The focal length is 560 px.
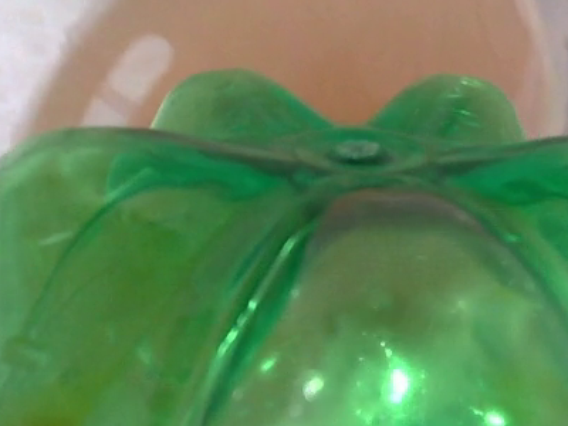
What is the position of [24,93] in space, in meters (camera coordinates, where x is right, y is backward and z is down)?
(-0.300, -0.666, -0.140)

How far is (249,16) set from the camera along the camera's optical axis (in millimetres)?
350

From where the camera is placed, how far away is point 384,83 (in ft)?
1.324

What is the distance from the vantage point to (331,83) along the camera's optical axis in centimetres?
41.1

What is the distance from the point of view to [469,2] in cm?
25.6

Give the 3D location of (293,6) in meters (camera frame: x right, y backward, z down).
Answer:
(0.006, -0.346, -0.131)

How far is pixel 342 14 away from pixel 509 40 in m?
0.148

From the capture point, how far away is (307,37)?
370 millimetres

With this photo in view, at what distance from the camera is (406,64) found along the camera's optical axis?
373 millimetres

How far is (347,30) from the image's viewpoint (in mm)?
361

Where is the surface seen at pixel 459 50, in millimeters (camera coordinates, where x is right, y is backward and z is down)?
(102, -311, -94)

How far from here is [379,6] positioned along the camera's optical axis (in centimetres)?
32.9

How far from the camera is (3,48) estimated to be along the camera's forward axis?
596mm

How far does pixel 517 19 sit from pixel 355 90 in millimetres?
218

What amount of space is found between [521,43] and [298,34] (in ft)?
0.627
